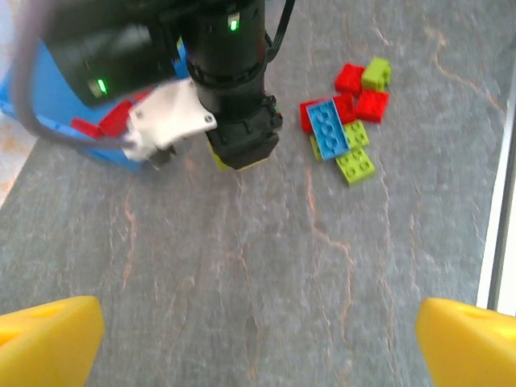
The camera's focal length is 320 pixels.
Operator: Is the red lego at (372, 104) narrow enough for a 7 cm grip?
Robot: yes
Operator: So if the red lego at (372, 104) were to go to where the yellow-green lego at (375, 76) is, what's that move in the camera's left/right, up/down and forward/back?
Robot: right: 0 cm; up: 3 cm; back: 0 cm
